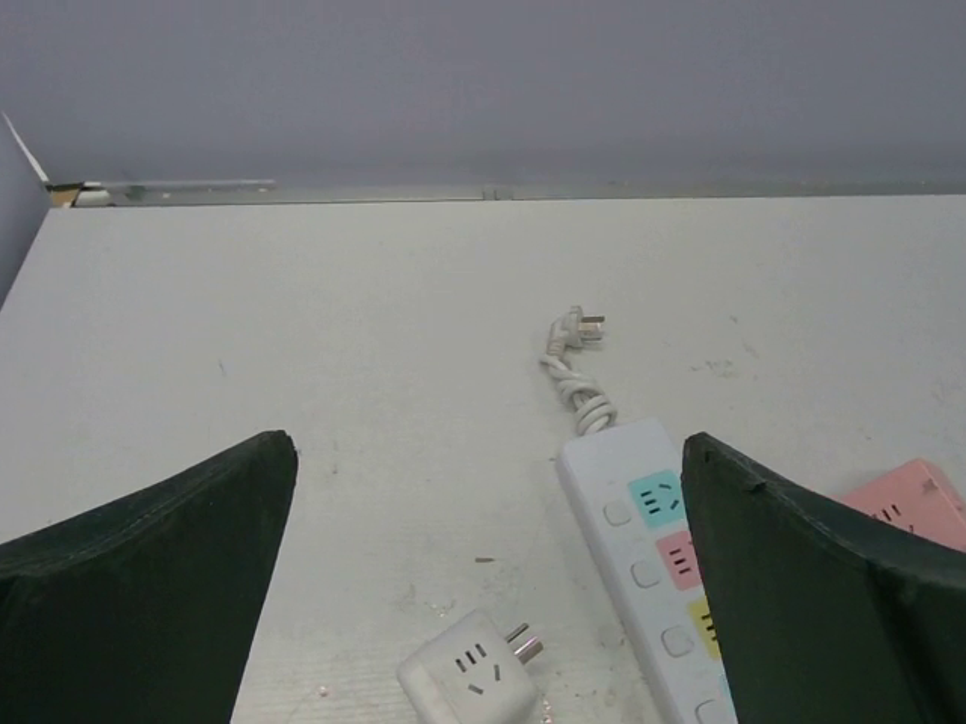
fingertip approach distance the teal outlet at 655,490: 5.1 in
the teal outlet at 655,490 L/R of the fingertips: Right
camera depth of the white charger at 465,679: 13.2 in
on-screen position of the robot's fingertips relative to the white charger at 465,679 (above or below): Above
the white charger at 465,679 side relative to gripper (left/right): Left
